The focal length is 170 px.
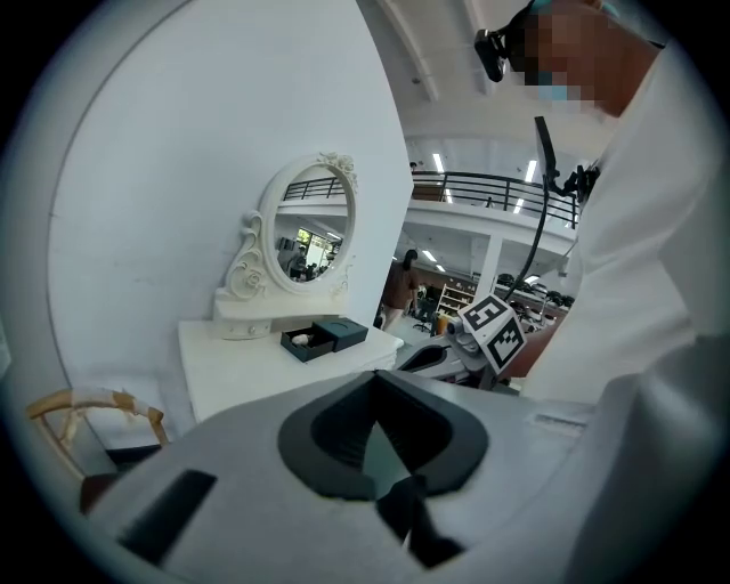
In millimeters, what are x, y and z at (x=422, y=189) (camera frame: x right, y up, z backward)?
(1312, 2454, -3727)

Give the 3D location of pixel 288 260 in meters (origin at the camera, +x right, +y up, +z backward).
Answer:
(-0.380, 0.143, -0.764)

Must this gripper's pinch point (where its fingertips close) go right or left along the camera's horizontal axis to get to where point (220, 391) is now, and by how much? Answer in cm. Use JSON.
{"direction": "left", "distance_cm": 34.5}

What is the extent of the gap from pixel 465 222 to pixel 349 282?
3117 mm

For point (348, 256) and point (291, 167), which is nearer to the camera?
point (291, 167)

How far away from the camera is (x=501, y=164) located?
2.873m

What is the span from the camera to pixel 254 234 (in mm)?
557

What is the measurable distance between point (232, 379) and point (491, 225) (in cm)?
393.6

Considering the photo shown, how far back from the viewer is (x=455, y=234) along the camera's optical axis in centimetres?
351.4

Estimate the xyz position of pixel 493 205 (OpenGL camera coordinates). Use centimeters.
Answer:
(313.1, 213.9, -351.0)

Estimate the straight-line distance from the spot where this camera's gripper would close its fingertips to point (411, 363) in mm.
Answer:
166

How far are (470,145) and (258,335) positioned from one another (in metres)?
4.863

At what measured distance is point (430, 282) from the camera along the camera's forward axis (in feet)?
19.837

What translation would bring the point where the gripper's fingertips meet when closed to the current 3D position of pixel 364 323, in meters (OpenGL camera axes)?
(-0.045, -0.247, -1.458)

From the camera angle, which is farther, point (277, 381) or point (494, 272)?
point (494, 272)

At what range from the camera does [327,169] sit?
29.23 inches

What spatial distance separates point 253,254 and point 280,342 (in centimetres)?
35.2

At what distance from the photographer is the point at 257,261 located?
1.972 ft

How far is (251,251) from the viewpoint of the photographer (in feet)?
1.859

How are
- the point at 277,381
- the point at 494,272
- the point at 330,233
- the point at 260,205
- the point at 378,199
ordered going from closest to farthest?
the point at 277,381, the point at 260,205, the point at 330,233, the point at 378,199, the point at 494,272

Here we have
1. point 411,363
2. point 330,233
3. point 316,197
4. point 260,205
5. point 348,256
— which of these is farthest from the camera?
point 348,256

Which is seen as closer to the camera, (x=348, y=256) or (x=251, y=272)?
(x=251, y=272)

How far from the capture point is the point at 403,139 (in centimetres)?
123.4

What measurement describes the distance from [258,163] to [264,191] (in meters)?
0.111

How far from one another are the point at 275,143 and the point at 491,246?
3502 mm

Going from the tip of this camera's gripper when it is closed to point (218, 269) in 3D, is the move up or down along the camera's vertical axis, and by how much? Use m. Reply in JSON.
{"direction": "up", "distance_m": 0.133}

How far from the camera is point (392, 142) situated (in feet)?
3.690
